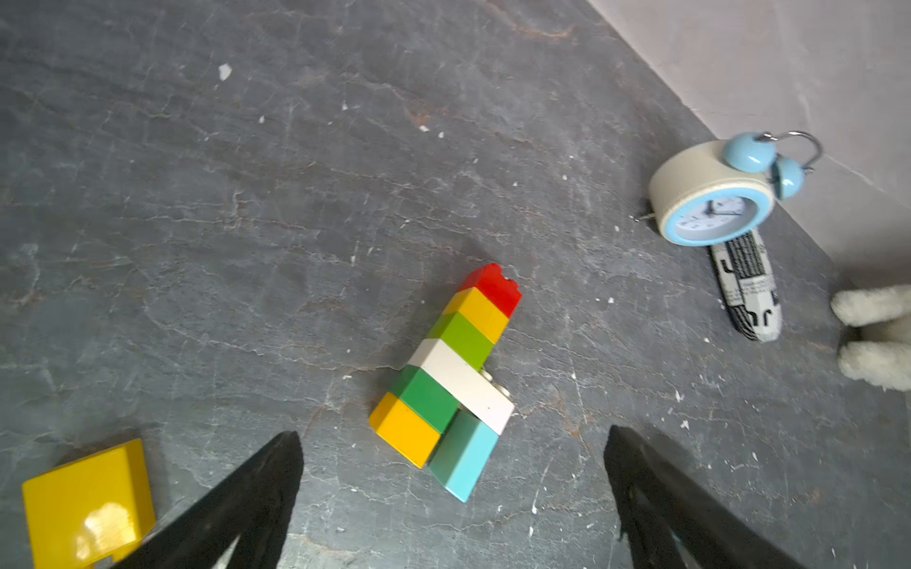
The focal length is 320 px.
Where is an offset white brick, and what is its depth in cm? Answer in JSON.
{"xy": [464, 388], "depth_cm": 18.9}
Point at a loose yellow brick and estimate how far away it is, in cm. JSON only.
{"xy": [88, 502], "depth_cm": 13.3}
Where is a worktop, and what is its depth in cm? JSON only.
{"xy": [197, 246], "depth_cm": 17.7}
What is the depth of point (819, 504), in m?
0.361
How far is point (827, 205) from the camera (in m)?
0.451
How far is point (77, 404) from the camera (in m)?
0.148
